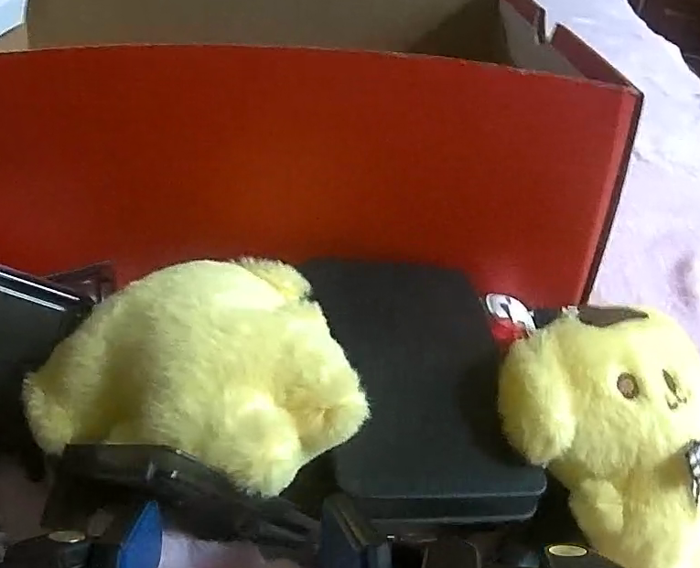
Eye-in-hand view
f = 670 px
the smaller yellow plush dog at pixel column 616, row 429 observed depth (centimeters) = 18.6
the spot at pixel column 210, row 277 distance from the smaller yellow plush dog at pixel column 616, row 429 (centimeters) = 12.4
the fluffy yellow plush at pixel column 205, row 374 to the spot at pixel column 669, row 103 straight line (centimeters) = 62.4
